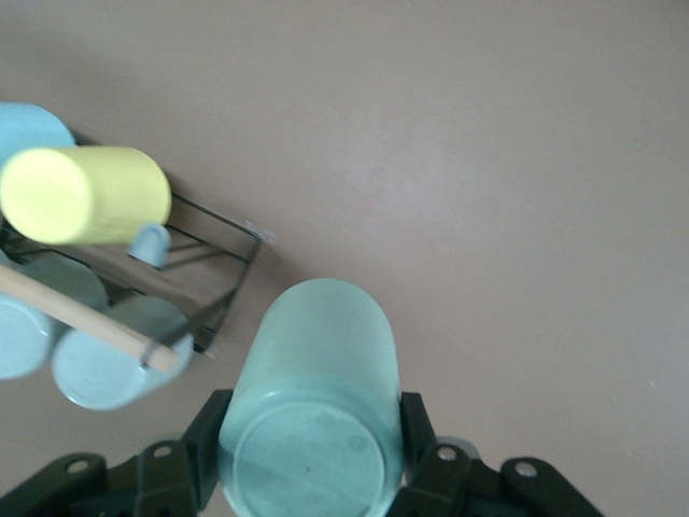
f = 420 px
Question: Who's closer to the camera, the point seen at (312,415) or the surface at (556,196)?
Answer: point seen at (312,415)

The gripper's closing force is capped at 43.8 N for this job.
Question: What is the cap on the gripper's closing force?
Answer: The closing force is capped at 43.8 N.

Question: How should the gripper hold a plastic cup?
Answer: Gently, without squeezing its sides in.

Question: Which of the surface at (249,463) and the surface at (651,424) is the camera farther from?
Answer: surface at (651,424)

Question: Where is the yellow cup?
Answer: The yellow cup is on the black wire rack, next to a blue cup.

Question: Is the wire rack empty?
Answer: No, it has cups on it.

